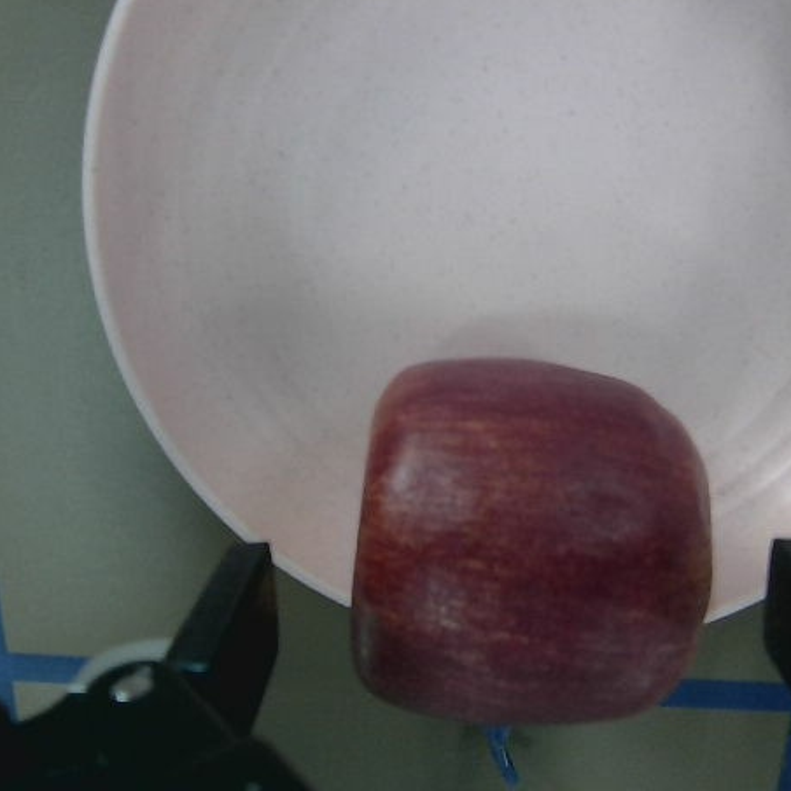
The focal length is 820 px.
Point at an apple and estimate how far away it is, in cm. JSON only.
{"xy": [536, 555], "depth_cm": 13.7}
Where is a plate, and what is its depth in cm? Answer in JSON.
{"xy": [695, 177], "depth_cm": 19.1}
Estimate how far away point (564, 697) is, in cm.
14.3
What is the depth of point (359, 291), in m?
0.199
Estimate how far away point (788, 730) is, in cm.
24.0
